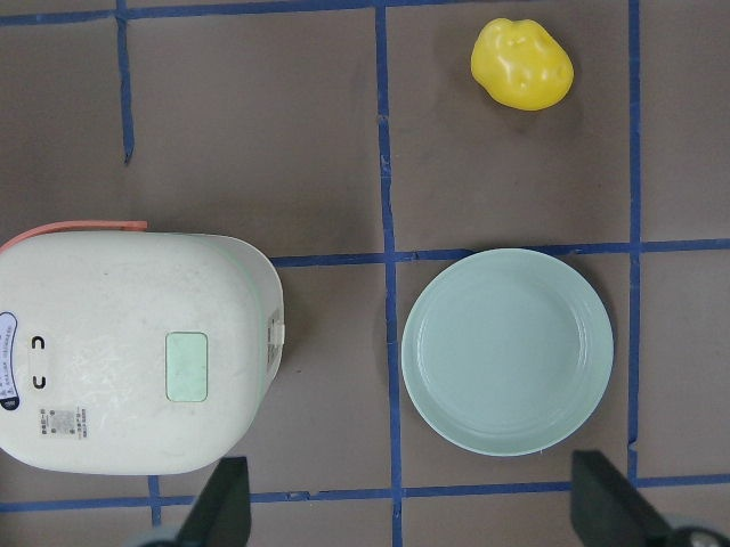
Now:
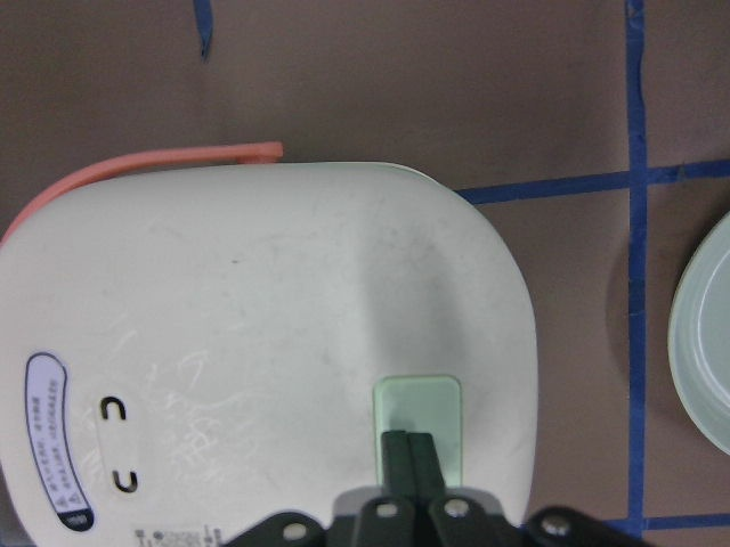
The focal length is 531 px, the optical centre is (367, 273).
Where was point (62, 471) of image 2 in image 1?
[6, 375]
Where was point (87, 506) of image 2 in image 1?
[16, 395]
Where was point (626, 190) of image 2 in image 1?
[383, 264]
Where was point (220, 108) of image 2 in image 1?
[134, 196]
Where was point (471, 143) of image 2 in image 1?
[289, 229]
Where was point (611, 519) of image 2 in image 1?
[381, 488]
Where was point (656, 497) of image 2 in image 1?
[409, 472]
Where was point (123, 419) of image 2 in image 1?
[42, 348]
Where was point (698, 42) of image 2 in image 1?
[421, 181]
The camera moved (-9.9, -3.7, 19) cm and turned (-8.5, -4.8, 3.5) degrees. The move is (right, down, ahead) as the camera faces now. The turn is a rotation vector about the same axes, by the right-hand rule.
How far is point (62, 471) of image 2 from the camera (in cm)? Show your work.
Match in image 1: (6, 375)
Lens distortion: small
With the camera's turn undone = (6, 375) rotated by (8.5, 4.8, -3.5) degrees = (78, 311)
Shift in y = 311 - 471 = -160 px
Pixels from centre = 311 - 273 = 38 px
Depth = (focal length * move down - pixels from centre * move ahead) / shift = (531 * (-3.7) - 38 * 19) / (-160) = (-1964.7 - 722) / (-160) = -2686.7 / (-160) = 16.8 cm
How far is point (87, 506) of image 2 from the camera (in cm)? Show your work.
Match in image 1: (16, 395)
Lens distortion: small
With the camera's turn undone = (16, 395) rotated by (8.5, 4.8, -3.5) degrees = (89, 329)
Shift in y = 329 - 506 = -177 px
Pixels from centre = 329 - 273 = 56 px
Depth = (focal length * move down - pixels from centre * move ahead) / shift = (531 * (-3.7) - 56 * 19) / (-177) = (-1964.7 - 1064) / (-177) = -3028.7 / (-177) = 17.1 cm
